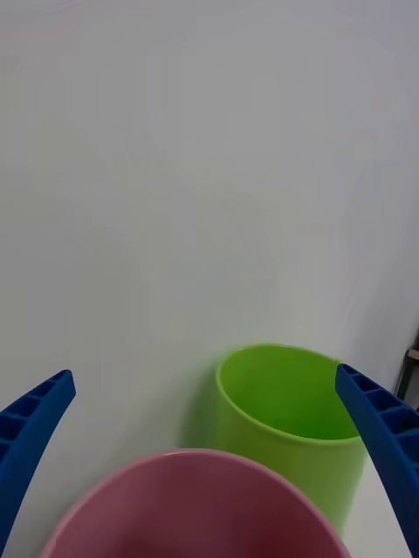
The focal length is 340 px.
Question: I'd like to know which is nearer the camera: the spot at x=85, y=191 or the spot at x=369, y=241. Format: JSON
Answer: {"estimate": "spot at x=85, y=191"}

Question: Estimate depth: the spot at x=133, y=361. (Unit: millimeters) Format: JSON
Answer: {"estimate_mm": 307}

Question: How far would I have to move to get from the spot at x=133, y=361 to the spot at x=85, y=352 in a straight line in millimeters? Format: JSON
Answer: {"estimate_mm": 50}

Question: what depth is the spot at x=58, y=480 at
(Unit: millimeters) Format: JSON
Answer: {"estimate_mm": 286}

